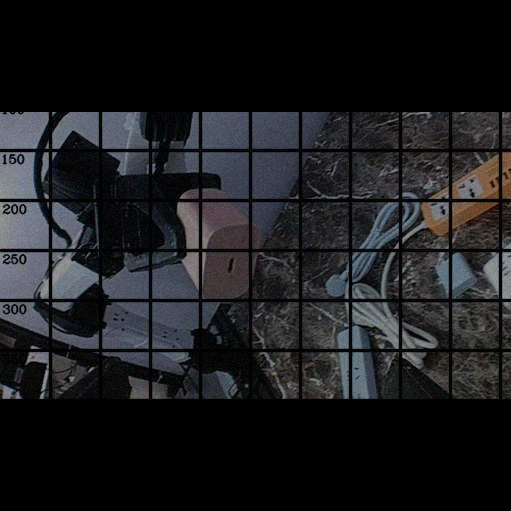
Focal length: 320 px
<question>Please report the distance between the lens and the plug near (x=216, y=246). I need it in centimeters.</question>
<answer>13.7</answer>
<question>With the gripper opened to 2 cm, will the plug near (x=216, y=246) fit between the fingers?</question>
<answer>No</answer>
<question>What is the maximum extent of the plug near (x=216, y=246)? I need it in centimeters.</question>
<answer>5.8</answer>
